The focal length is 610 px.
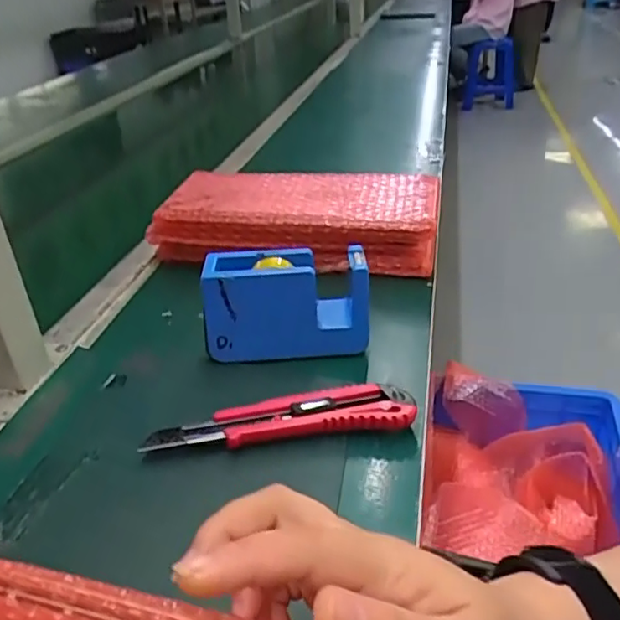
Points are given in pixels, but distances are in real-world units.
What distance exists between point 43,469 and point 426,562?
282 millimetres

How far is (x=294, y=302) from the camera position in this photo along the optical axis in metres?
0.475

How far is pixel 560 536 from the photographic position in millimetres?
804

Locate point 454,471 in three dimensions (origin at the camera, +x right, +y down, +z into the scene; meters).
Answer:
(0.239, 0.267, 1.012)

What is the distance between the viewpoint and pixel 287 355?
0.496 metres

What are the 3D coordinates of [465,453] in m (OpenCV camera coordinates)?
(0.263, 0.243, 1.033)

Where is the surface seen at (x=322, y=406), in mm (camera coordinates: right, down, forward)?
(9, 66, 418)

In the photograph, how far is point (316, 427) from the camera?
0.407 meters

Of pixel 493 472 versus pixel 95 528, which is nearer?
pixel 95 528

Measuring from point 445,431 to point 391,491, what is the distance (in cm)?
67.7

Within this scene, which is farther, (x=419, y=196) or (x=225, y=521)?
(x=419, y=196)

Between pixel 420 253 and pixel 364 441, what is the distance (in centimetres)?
24.8

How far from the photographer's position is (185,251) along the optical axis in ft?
2.114

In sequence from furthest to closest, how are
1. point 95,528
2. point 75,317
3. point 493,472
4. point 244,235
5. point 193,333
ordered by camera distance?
point 493,472 → point 244,235 → point 75,317 → point 193,333 → point 95,528

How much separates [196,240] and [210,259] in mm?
153

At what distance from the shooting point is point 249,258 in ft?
1.612

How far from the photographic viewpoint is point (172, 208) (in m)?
0.635

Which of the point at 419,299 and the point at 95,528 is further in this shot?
the point at 419,299

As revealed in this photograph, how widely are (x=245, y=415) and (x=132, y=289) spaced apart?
262 millimetres

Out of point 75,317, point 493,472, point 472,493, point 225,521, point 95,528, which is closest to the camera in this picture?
point 225,521

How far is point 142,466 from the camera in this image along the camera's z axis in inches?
15.68

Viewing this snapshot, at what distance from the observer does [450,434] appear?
3.454 feet

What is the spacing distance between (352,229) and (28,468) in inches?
13.78
